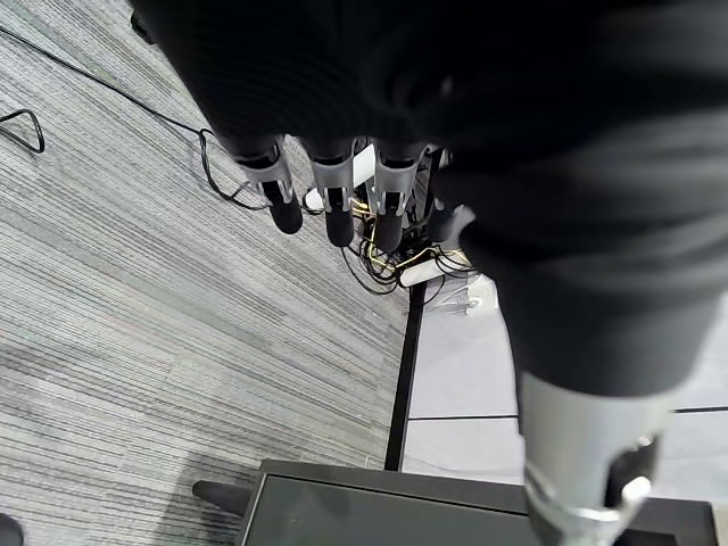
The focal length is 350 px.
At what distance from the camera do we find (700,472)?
48.8cm

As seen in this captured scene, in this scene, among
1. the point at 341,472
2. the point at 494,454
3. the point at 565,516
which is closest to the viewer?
the point at 565,516

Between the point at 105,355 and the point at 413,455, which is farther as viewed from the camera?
the point at 413,455

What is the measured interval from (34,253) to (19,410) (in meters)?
0.200

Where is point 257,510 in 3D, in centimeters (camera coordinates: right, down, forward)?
(-11.9, 22.2, 36.8)

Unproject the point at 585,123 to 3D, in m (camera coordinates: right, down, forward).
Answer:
(0.025, -0.020, 0.043)

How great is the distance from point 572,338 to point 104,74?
0.802 m

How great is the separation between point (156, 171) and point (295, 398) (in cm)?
47.6

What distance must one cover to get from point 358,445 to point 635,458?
0.775 metres

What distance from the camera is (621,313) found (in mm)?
54

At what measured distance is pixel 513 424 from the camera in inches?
27.10

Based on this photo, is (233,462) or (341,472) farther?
(233,462)

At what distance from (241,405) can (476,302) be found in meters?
0.585

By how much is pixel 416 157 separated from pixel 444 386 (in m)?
0.767

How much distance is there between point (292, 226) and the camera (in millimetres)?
178

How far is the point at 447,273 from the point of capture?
1.004m

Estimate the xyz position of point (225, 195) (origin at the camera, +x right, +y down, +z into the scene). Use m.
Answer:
(-0.286, -0.193, 0.694)

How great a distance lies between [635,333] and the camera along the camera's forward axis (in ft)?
0.182

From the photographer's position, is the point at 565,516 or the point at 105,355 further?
the point at 105,355

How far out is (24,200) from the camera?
0.474 metres

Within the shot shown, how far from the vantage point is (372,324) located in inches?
35.77

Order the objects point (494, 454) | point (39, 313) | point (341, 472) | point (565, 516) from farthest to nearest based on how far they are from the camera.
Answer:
point (494, 454), point (39, 313), point (341, 472), point (565, 516)

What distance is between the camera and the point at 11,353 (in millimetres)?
424
